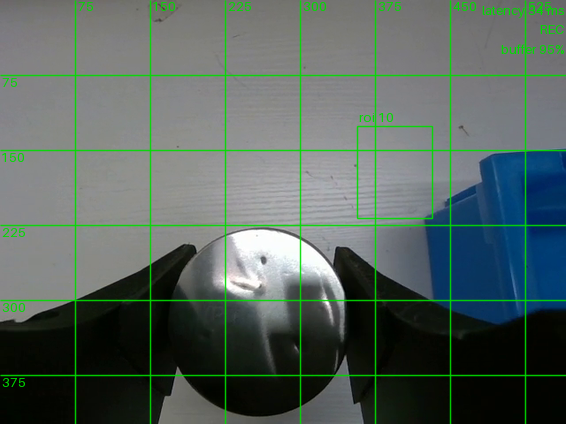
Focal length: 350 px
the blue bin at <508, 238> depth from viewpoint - 14.6 centimetres.
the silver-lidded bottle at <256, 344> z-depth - 10.4 centimetres.
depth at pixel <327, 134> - 27.0 centimetres.
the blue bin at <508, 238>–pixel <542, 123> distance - 18.1 centimetres.
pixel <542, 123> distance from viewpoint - 26.7 centimetres.
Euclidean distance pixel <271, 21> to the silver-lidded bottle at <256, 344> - 27.1 centimetres.
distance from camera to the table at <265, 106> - 27.5 centimetres.
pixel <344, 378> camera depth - 24.3 centimetres.
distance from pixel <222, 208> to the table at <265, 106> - 8.9 centimetres.
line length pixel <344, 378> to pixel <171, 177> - 19.5 centimetres.
